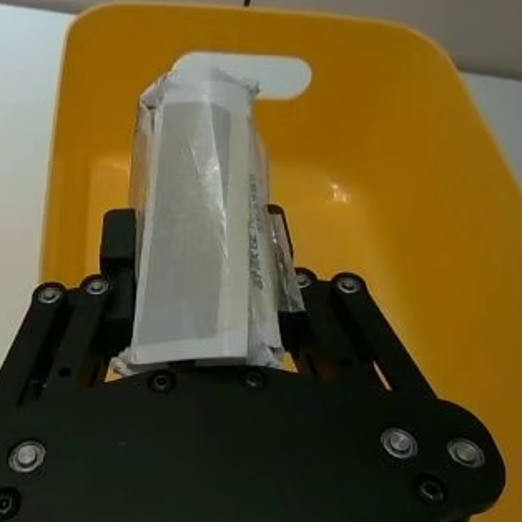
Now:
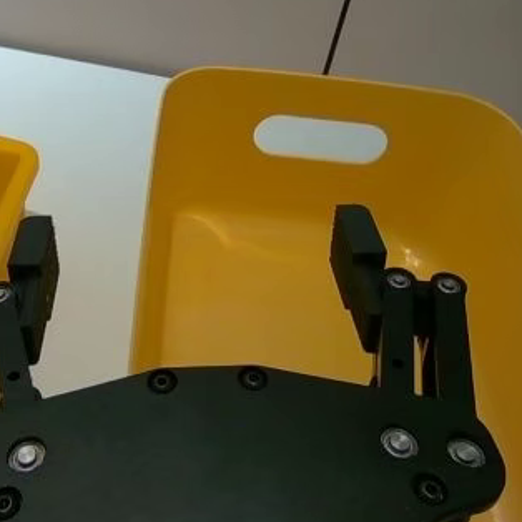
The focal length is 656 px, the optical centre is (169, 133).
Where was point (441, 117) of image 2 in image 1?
[365, 46]
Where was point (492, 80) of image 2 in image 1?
[415, 4]
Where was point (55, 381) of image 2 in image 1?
out of view
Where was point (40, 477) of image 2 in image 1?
on the gripper
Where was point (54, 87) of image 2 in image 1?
out of view
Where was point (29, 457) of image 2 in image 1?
on the gripper
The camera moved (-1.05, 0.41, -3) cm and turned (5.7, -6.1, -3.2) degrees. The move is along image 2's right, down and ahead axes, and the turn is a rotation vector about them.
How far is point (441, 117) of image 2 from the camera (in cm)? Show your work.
Same point in image 1: (365, 46)
Lens distortion: small
With the camera's turn undone = (365, 46) rotated by (-5.7, 6.1, 3.2) degrees = (445, 123)
Parallax in y = 123 - 117 = 6 px, too small to triangulate
Depth by eye: about 38.5 cm
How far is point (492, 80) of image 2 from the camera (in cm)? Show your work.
Same point in image 1: (415, 4)
Lens distortion: small
With the camera's turn undone = (415, 4) rotated by (-5.7, 6.1, 3.2) degrees = (500, 83)
Parallax in x = 500 - 492 = 8 px, too small to triangulate
Depth by eye: about 52.4 cm
